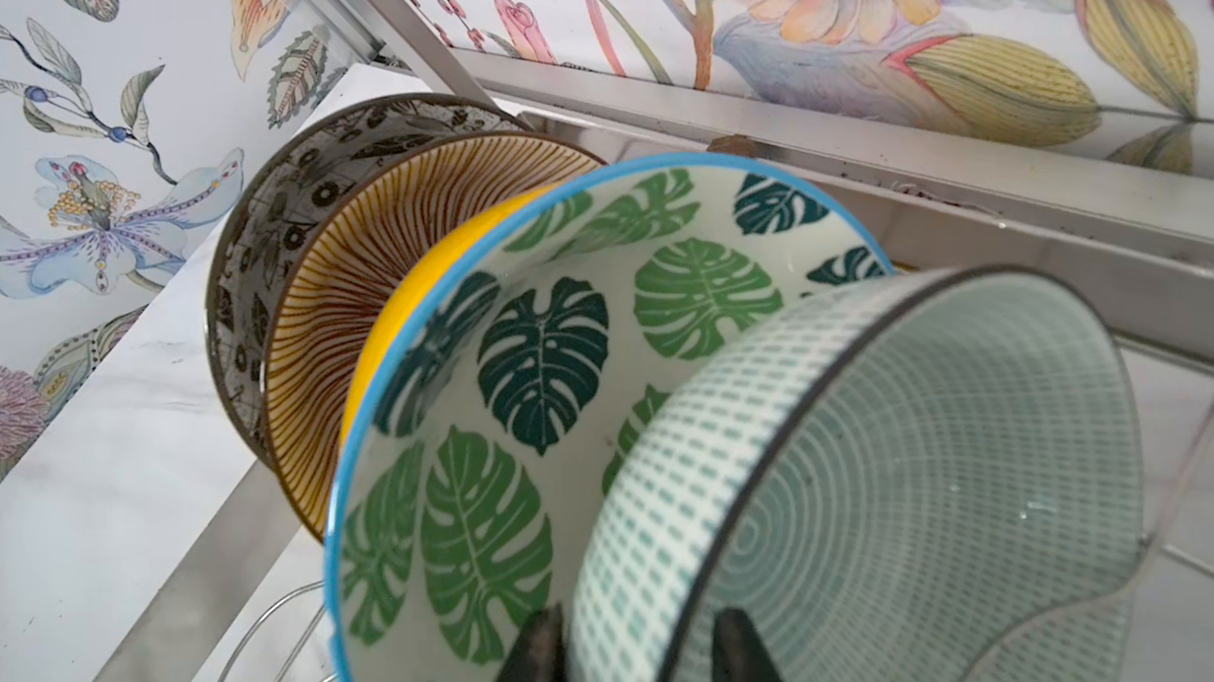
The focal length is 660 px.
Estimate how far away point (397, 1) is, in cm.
22.0
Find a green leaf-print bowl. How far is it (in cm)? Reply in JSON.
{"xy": [591, 302], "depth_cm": 15.2}
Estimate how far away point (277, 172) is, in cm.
16.5
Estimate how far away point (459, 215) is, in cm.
15.6
